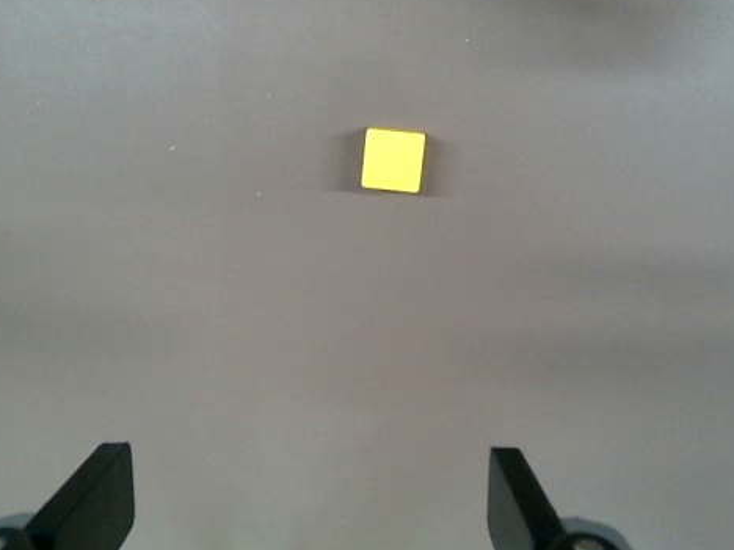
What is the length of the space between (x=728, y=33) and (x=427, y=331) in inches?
14.80

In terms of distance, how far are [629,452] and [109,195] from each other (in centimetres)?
57.7

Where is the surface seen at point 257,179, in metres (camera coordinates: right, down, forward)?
(-0.102, -0.090, 0.562)

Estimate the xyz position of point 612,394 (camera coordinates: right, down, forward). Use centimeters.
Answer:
(24.3, 11.8, 61.2)

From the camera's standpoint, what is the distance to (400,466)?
2.105 feet

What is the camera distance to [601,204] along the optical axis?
560mm

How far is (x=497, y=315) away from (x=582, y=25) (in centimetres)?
27.4

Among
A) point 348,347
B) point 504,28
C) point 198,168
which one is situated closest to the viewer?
point 504,28

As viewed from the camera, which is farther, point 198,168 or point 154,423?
point 154,423

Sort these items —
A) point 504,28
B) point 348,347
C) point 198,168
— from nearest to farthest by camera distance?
point 504,28 → point 198,168 → point 348,347

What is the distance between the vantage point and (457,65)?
529mm

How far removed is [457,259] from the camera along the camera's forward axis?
578 mm

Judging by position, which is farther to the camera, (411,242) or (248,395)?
(248,395)

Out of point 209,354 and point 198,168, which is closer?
point 198,168

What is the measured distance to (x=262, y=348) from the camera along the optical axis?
2.000 feet

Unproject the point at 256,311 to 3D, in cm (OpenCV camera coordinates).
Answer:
(-10.9, 3.5, 59.8)

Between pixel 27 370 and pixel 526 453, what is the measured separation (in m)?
0.522

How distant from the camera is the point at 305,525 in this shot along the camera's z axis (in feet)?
2.186

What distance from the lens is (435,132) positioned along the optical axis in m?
0.546

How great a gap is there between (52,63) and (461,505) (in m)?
0.595

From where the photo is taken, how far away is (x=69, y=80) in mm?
541

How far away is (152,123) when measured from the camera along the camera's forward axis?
550mm

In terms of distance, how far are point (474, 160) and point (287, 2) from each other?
0.217 meters
